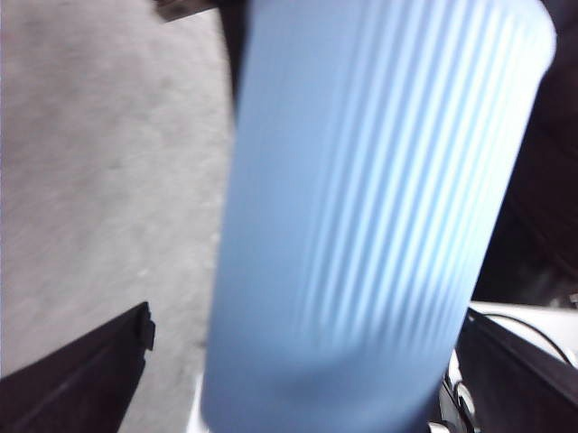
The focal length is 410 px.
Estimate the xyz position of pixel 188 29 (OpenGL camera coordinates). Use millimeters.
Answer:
(-146, 244, -537)

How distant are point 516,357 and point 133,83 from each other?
41.8cm

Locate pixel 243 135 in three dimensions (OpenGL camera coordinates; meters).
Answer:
(-0.011, 0.015, -0.076)

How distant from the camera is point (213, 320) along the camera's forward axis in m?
0.087

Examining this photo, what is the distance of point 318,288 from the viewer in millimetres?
74

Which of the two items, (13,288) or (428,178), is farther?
(13,288)

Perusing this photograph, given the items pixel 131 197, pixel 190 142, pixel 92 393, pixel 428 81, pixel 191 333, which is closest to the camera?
pixel 428 81

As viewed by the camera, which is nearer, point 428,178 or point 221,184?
point 428,178

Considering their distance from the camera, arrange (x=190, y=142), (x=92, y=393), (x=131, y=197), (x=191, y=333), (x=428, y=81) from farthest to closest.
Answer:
(x=190, y=142)
(x=131, y=197)
(x=191, y=333)
(x=92, y=393)
(x=428, y=81)

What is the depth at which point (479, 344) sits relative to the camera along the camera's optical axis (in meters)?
0.102

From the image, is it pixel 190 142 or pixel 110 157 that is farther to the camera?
pixel 190 142

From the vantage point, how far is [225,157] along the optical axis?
45.4cm

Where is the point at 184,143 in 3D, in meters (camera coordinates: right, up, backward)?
(-0.118, 0.073, -0.418)

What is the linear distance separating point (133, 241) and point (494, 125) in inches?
11.66

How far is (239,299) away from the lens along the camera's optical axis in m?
0.079

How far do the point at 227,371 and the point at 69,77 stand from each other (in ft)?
1.197

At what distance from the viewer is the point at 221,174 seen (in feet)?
1.428

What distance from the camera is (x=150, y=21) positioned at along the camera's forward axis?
48.6 centimetres

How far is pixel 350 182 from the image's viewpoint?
0.070 m

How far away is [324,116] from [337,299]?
1.29 inches

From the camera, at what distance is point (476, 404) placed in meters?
0.103

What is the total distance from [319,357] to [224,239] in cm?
3.0

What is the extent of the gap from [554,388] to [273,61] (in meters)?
0.081
